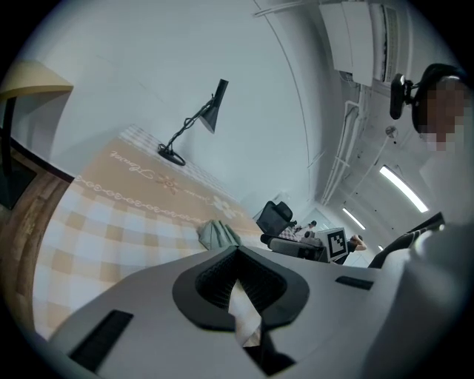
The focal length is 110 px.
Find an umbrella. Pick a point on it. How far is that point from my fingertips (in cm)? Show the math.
Where the fingertips would meet: at (244, 240), depth: about 11.0 cm
Umbrella: at (217, 234), depth: about 28.1 cm
Forward = object depth - fingertip depth = 28.1 - 11.0 = 17.1 cm
Right of the fingertips: about -5.9 cm
Down from the fingertips: about 6.6 cm
Total distance = sqrt(forward^2 + right^2 + down^2) = sqrt(17.1^2 + (-5.9)^2 + 6.6^2) = 19.3 cm
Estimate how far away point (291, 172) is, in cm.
175.1
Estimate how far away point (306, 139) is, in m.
1.421
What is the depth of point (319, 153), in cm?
183.1
